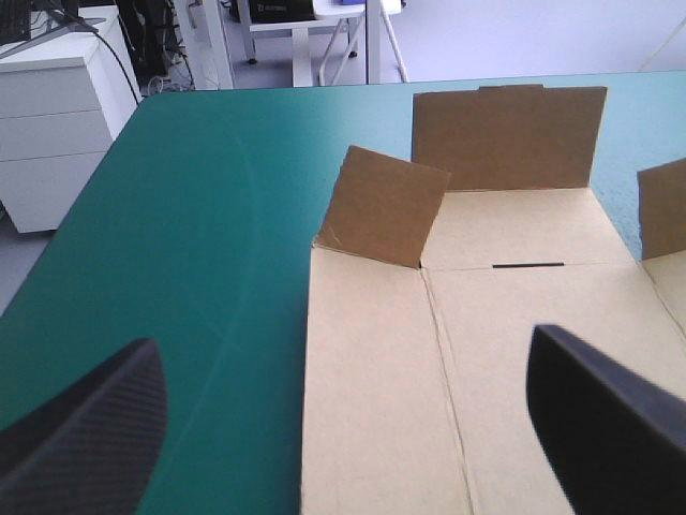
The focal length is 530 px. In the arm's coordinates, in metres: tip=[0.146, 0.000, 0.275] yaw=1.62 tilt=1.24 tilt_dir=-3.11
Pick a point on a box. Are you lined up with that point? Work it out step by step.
Box: pixel (456, 249)
Spot straight below the gripper: below the picture
Offset right in the picture ≈ 0.115 m
Offset up in the picture ≈ 0.280 m
Picture right, in the arm's axes = (cos(yaw), sin(yaw)) = (cos(1.62), sin(1.62)) = (-0.049, 0.999)
Picture up, in the arm's axes = (-sin(yaw), cos(yaw)) = (-0.999, -0.049)
Move = offset right · picture right + offset up · picture up = 0.115 · (-0.049, 0.999) + 0.280 · (-0.999, -0.049) = (-0.285, 0.101) m
New position = tip + move = (0.146, 0.000) + (-0.285, 0.101) = (-0.139, 0.101) m
Length of the move = √((-0.285)² + 0.101²) = 0.302 m
Lined up (within 0.02 m)? 0.302 ≥ 0.02, so no
